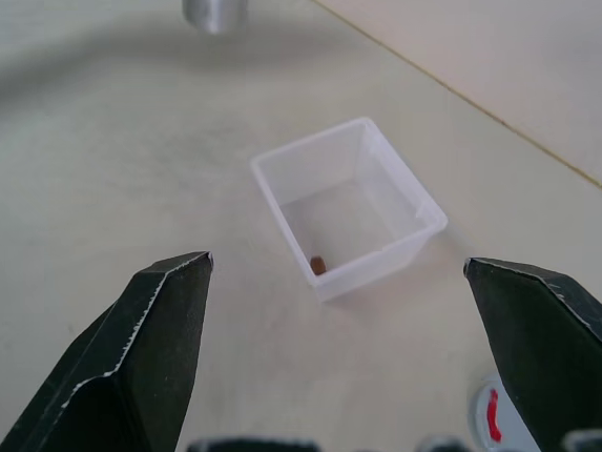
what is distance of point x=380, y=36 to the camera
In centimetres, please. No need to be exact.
37
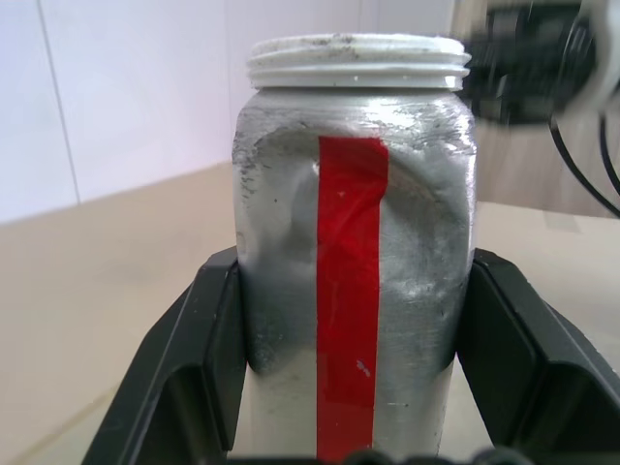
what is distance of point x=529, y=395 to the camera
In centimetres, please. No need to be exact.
6
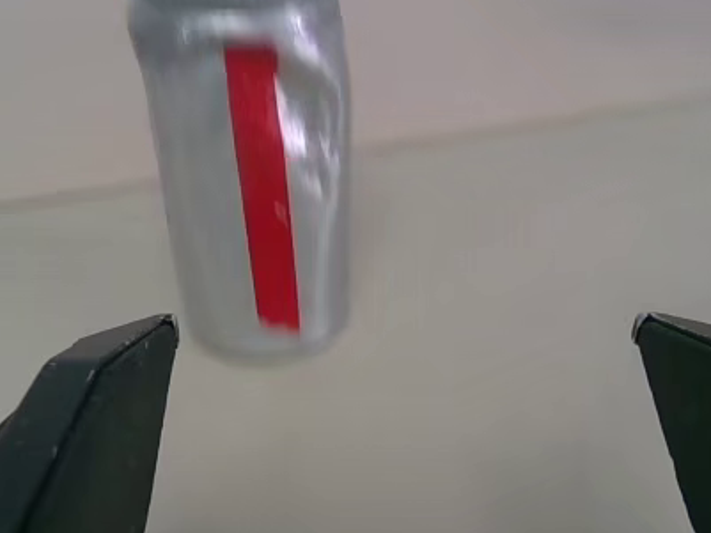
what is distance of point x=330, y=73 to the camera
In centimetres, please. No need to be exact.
18
